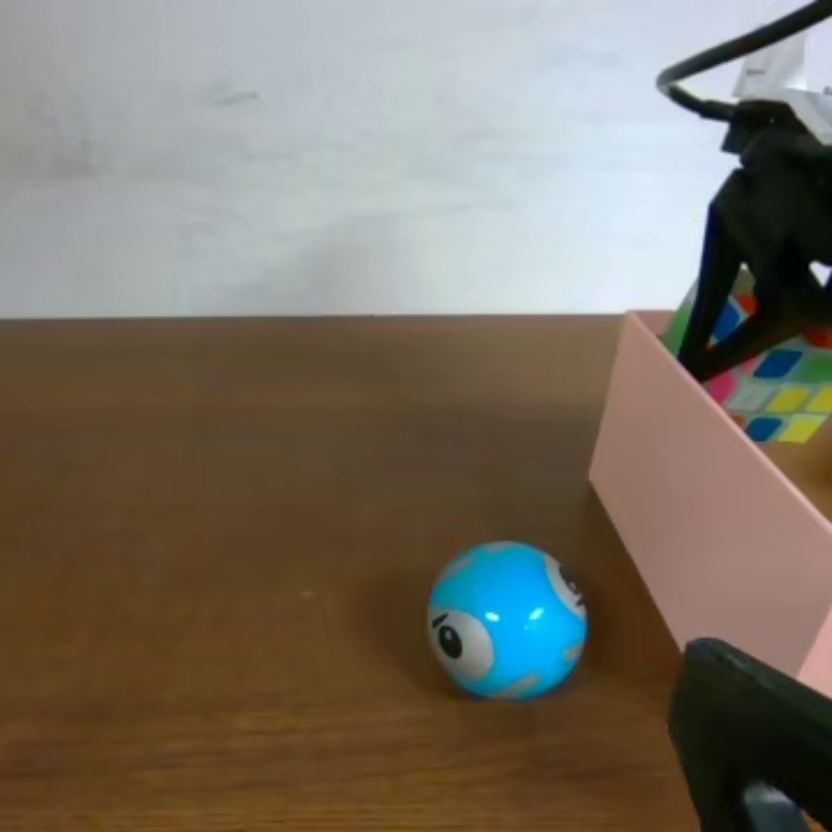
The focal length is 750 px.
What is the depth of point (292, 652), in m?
0.314
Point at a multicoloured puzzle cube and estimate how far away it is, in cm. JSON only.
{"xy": [780, 394], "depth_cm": 33.1}
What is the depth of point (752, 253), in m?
0.286
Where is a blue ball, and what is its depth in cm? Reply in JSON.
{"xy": [509, 615], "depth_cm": 26.5}
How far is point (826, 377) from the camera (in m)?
0.323
